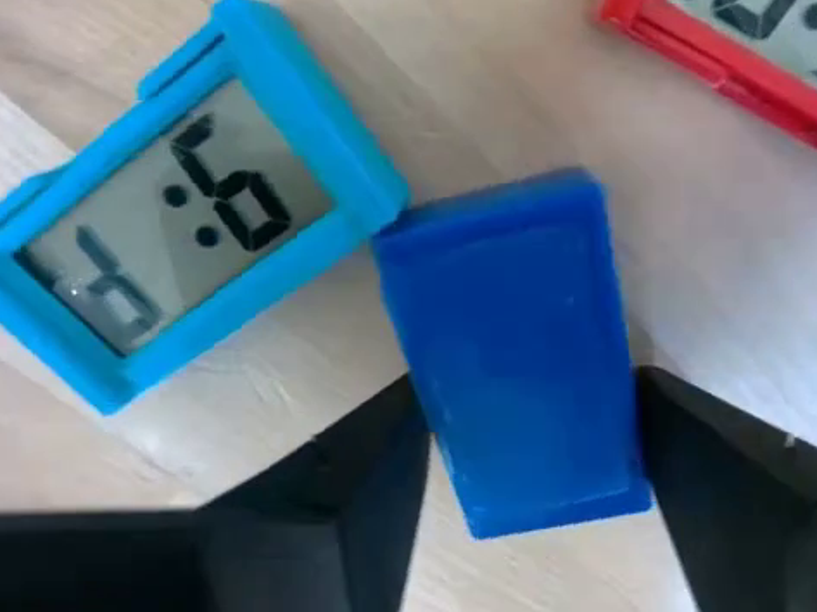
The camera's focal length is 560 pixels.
The length of the blue block at (496, 256) is about 2.4 inches.
Width-wise, the blue block at (496, 256) comes in at 1.4 inches.
The depth of the blue block at (496, 256) is 3.3 inches.
